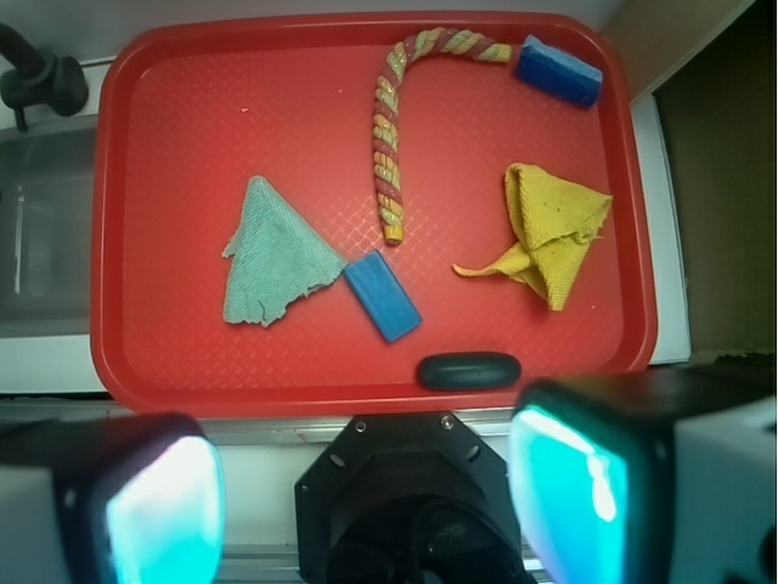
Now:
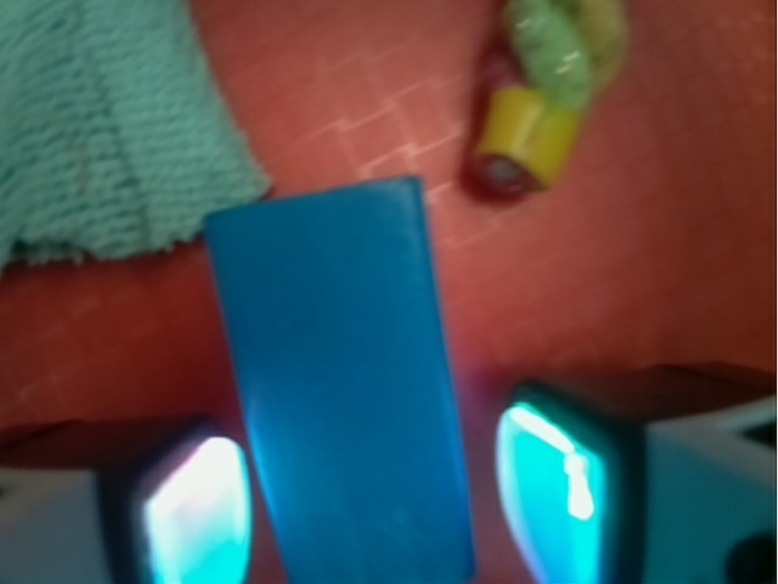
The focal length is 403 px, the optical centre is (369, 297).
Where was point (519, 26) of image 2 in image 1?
[382, 213]
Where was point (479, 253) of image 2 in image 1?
[395, 258]
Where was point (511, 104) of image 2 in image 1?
[387, 228]
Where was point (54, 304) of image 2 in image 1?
[305, 306]
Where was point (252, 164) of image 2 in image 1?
[341, 258]
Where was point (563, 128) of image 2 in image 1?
[398, 228]
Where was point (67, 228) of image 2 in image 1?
[315, 281]
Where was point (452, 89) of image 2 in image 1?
[375, 226]
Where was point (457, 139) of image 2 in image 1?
[380, 236]
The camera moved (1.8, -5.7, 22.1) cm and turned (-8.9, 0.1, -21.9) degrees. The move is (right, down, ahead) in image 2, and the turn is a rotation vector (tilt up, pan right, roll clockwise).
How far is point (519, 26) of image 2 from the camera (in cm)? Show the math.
In image 1: (382, 213)
Lens distortion: too large to triangulate
Depth by eye ≈ 5.4 cm
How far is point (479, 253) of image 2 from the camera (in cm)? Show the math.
In image 1: (395, 258)
Lens distortion: small
Without the rotation = (395, 258) rotated by (8.9, -0.1, 21.9) degrees = (420, 208)
Disparity in x = 420 - 479 = -59 px
Pixels from centre = 420 - 369 = 51 px
Depth = (focal length × move right - pixels from centre × move ahead) / disparity = (403 × 1.8 - 51 × 22.1) / (-59) = (725.4 - 1127.1) / (-59) = -401.7 / (-59) = 6.8 cm
